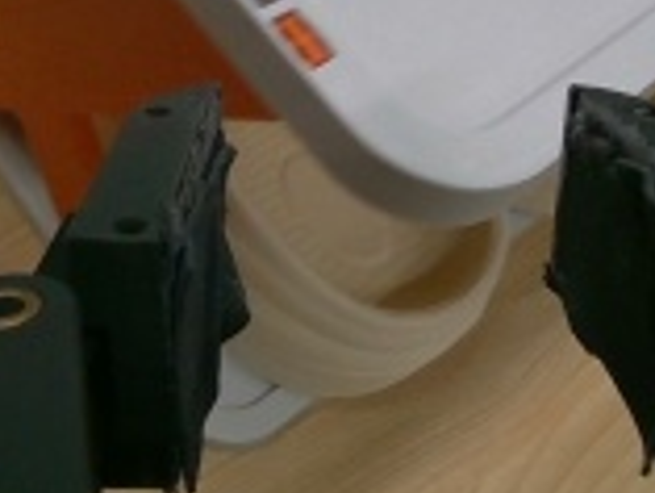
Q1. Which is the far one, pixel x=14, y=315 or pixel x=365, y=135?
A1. Pixel x=365, y=135, by depth.

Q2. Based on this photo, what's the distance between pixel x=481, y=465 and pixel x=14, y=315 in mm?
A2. Estimated: 241 mm.

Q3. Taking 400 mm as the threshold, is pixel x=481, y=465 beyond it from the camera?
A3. nope

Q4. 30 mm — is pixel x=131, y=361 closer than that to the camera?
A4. nope

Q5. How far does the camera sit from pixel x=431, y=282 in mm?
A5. About 256 mm from the camera.

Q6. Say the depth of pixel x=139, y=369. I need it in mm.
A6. It's 79 mm away.

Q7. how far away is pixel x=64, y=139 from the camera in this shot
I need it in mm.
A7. Somewhere near 221 mm.

